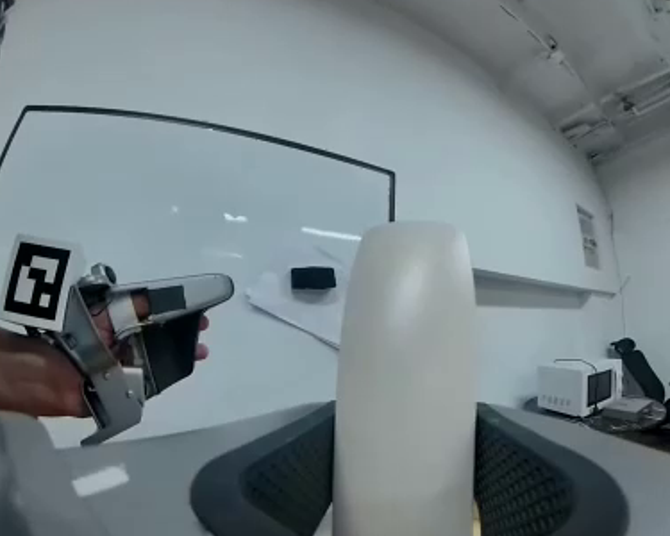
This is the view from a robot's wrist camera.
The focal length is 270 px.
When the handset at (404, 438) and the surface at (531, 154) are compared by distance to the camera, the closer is the handset at (404, 438).
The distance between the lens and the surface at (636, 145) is 1608 mm.
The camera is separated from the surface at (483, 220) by 1229 mm.
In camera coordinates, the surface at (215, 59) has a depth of 858 mm.
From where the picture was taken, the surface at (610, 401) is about 835 mm away.
